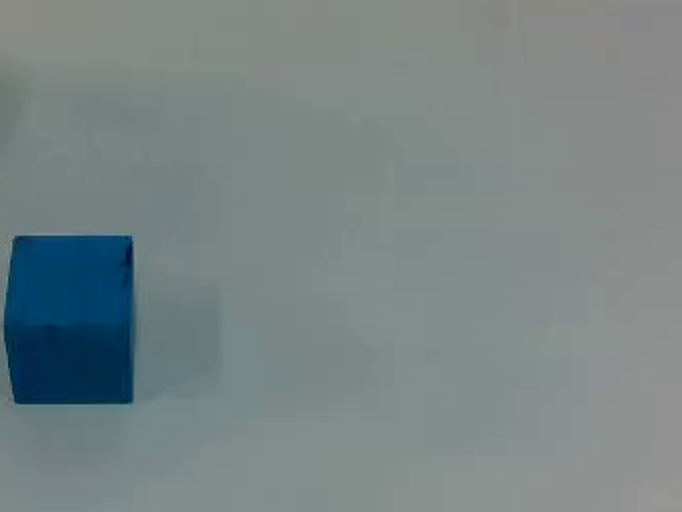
the small blue block depth from viewpoint = 47.4 cm
estimated width of the small blue block = 4.9 cm
